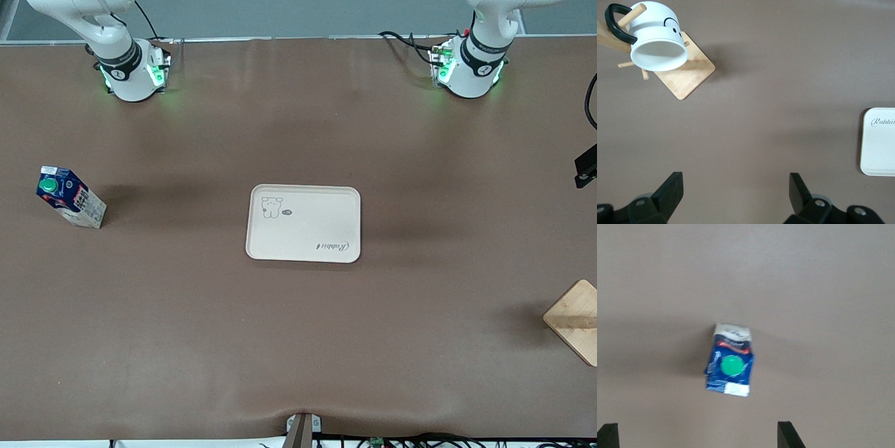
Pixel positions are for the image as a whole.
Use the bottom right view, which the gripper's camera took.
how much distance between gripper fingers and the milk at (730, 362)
10.7 inches
